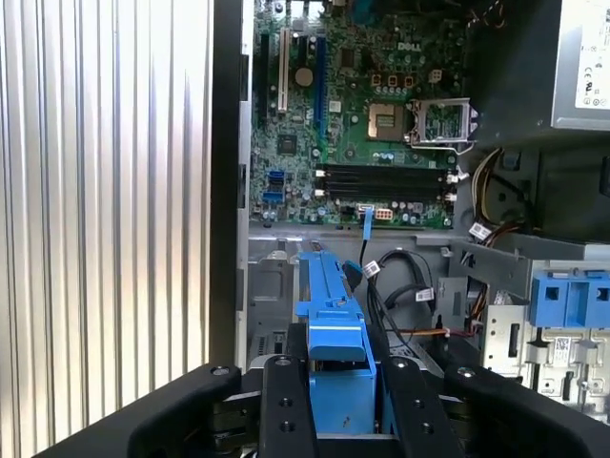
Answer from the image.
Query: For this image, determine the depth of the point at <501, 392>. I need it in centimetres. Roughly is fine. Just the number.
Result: 10
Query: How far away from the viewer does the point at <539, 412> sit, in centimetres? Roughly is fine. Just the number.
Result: 9
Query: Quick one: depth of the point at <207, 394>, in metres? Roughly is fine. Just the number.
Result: 0.10
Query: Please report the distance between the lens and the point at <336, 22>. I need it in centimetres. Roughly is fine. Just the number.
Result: 42
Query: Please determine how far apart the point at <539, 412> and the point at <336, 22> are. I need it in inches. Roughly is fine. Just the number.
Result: 17
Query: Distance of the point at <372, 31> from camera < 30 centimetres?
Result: nope
